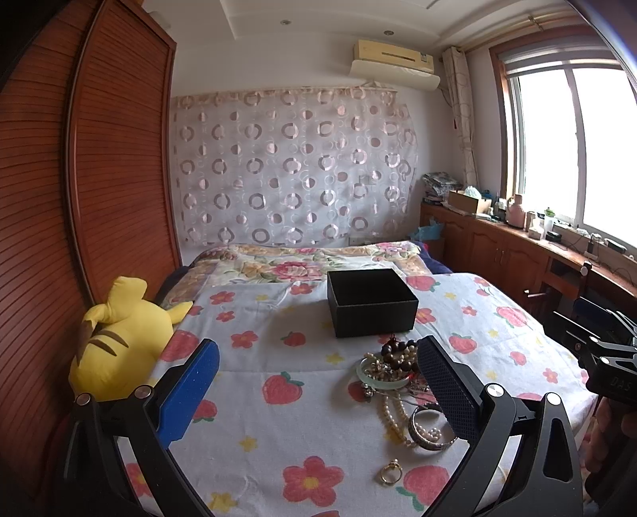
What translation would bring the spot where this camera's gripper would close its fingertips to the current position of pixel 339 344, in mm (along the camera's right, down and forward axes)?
(32, 74, 218)

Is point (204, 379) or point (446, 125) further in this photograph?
point (446, 125)

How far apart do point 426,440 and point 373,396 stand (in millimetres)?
89

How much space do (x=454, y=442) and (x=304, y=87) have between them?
2.409 m

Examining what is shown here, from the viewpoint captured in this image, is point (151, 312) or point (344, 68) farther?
point (344, 68)

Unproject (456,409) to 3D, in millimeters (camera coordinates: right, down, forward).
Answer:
(49, 49, 66)

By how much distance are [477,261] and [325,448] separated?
1.806 meters

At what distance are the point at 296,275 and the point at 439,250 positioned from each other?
1.377 meters

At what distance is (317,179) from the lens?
6.860 feet

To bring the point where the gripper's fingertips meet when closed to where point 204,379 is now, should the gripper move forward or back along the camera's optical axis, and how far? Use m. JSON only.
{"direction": "back", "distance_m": 0.041}

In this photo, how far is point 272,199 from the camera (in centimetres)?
210.9

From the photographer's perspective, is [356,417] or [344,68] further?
[344,68]

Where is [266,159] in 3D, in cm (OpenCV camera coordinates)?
(-45.1, -97.7, 196.4)

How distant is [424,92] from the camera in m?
1.823

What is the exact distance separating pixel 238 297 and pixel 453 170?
2481 millimetres

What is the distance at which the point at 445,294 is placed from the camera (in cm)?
47.3

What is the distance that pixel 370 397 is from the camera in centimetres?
25.5

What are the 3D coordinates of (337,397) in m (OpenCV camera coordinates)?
(0.022, 0.148, 0.259)

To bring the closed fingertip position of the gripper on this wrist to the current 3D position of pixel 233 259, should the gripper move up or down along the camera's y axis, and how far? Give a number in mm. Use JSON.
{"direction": "up", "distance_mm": 94}

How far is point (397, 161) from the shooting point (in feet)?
6.774

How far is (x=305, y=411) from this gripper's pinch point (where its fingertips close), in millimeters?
165

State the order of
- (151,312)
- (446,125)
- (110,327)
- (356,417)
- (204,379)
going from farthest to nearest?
(446,125), (151,312), (110,327), (356,417), (204,379)

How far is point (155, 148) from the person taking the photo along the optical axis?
3.013 feet

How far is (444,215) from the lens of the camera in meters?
1.914

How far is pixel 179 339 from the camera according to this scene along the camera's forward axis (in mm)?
346

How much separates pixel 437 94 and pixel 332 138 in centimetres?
130.4

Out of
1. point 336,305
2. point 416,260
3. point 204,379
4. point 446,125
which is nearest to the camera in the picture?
point 204,379
